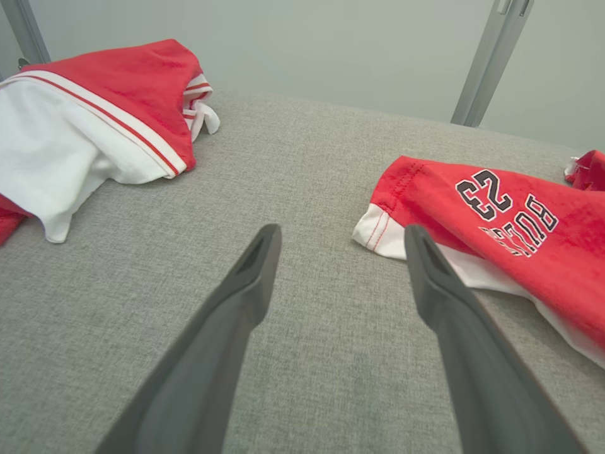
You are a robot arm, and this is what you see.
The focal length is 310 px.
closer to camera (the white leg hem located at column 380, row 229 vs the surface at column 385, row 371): the surface at column 385, row 371
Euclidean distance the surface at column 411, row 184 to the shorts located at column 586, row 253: 11.9 cm
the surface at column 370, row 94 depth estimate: 64.6 cm
